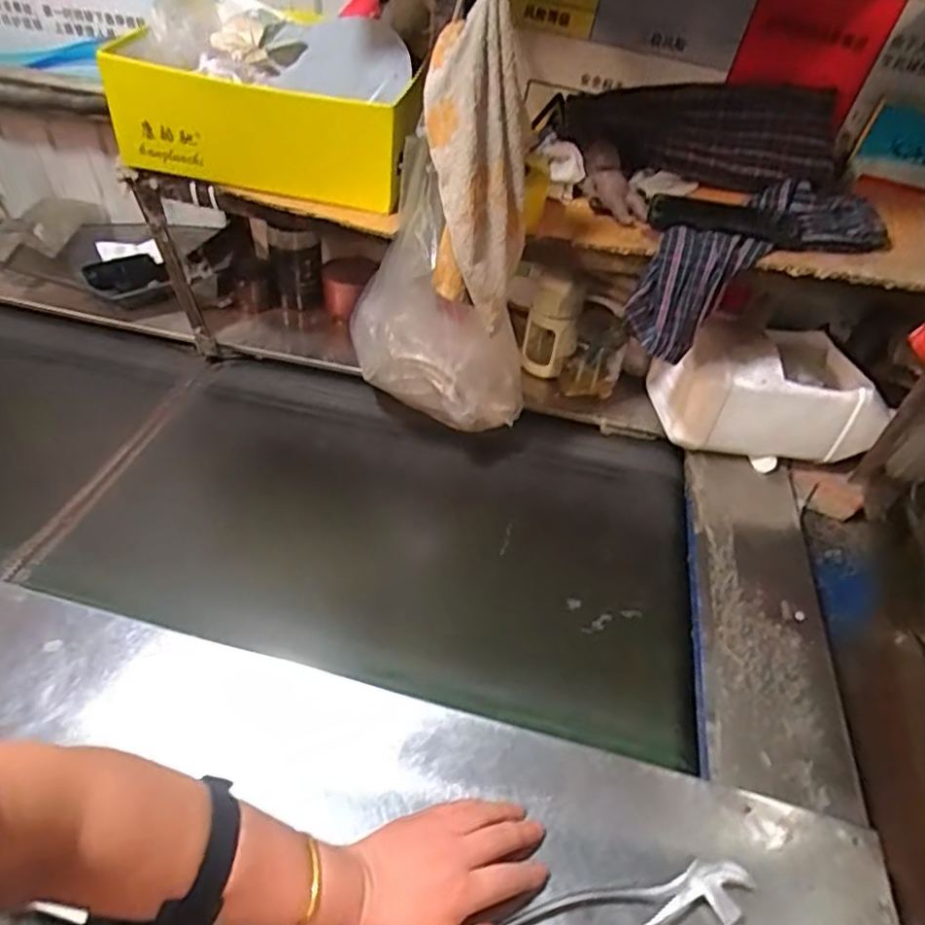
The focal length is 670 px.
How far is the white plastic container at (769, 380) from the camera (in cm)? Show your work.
Edge pixels: (646, 378), (893, 412)
True size ≈ 33.8 cm
Apparent size = √((893 − 646)² + (412 − 378)²) = 249 px
Distance from the camera = focal length × true size / apparent size = 670 × 33.8 / 249 = 90.9 cm
